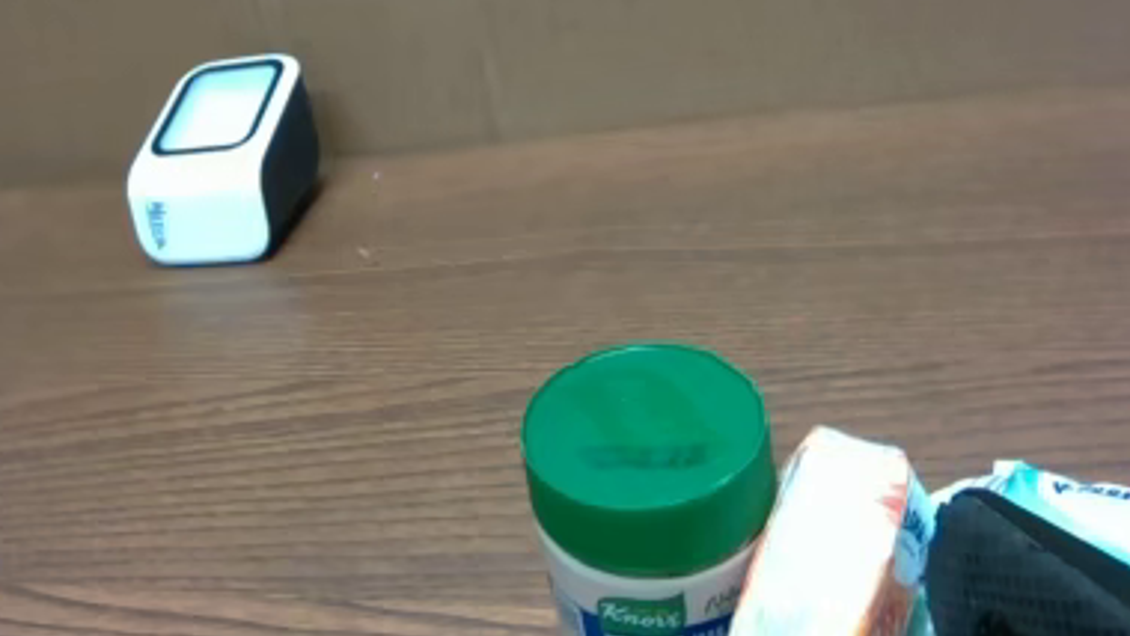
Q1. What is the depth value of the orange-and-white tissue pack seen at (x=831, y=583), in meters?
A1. 0.224

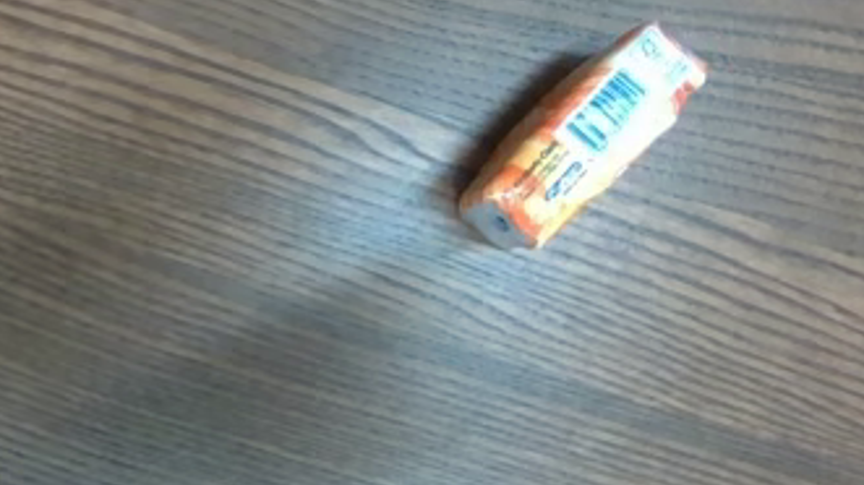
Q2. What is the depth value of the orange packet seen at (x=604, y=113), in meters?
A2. 0.247

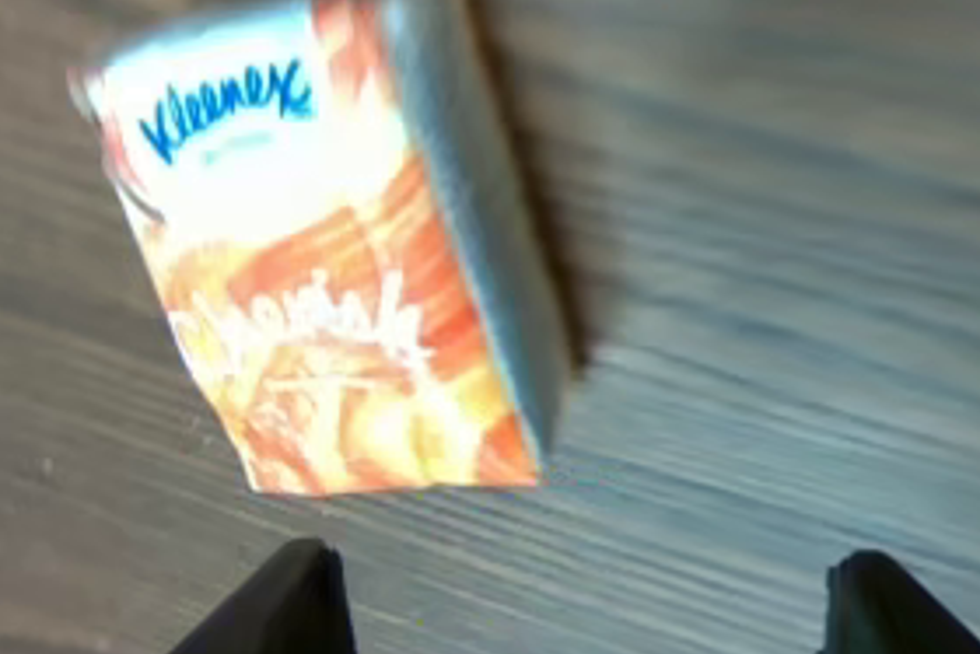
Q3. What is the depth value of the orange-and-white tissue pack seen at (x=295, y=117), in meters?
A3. 0.149

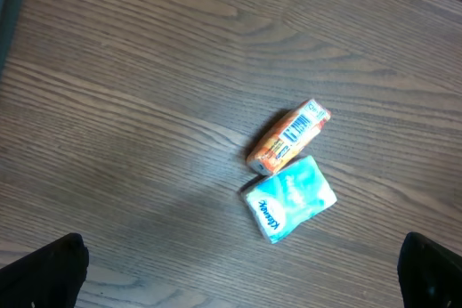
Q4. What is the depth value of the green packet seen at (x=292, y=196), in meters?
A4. 0.263

